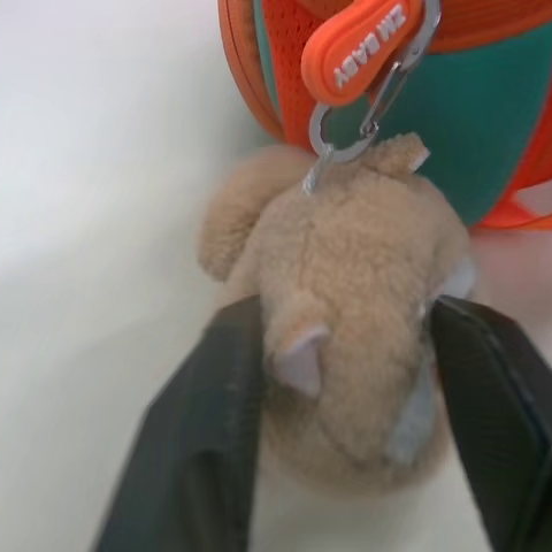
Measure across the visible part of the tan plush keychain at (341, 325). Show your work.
Real size: about 6.4 cm
Edges: (327, 172), (356, 488)
Size in the image = sqrt((356 - 327)^2 + (488 - 172)^2) = 317 px
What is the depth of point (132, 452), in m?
0.063
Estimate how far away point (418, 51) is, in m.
0.086
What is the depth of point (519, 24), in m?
0.094
